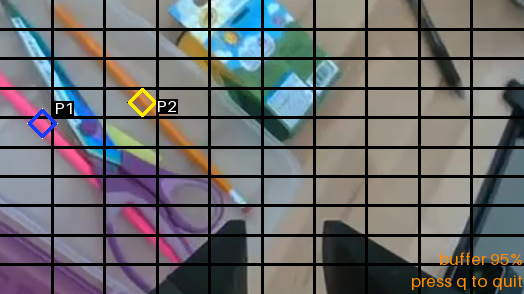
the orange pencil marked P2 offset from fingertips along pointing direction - 19.2 centimeters
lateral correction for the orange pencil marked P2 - Left
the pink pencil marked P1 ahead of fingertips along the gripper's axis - 15.9 centimeters
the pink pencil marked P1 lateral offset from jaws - 12.7 centimeters left
